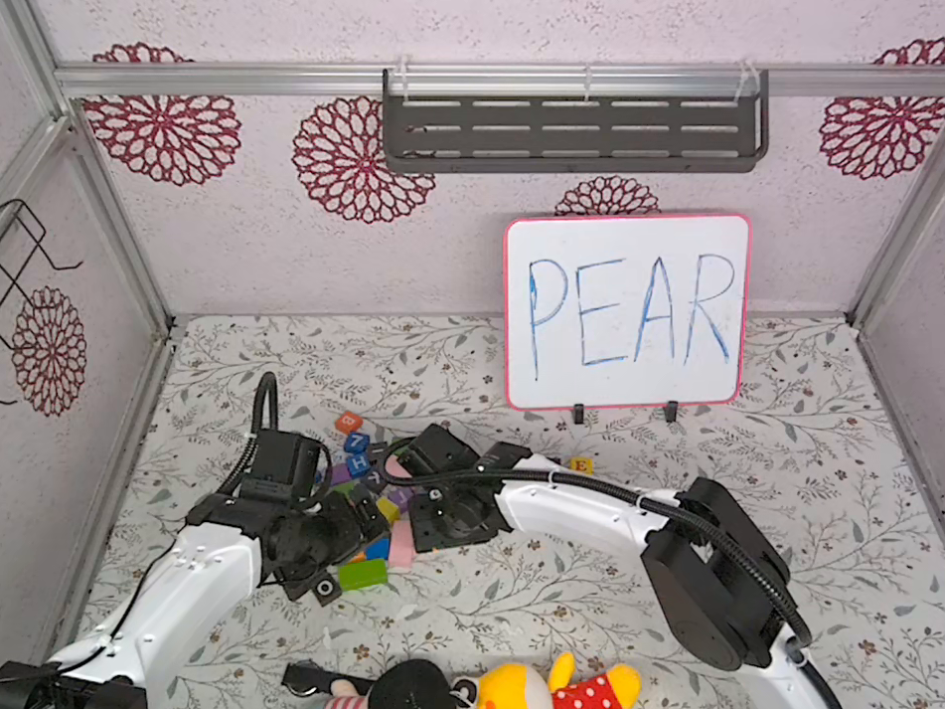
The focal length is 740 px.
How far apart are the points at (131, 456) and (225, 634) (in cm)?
34.1
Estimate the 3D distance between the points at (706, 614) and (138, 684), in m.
0.391
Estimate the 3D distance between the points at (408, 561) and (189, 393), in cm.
46.1
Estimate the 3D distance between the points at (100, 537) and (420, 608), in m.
0.454
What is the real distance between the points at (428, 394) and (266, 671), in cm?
45.7
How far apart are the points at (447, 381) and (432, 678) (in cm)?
47.5
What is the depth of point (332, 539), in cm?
77.7
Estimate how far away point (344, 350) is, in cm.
120.1
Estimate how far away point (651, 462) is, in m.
1.059
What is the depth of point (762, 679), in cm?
59.2
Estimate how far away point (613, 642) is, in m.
0.893
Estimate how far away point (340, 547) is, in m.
0.787
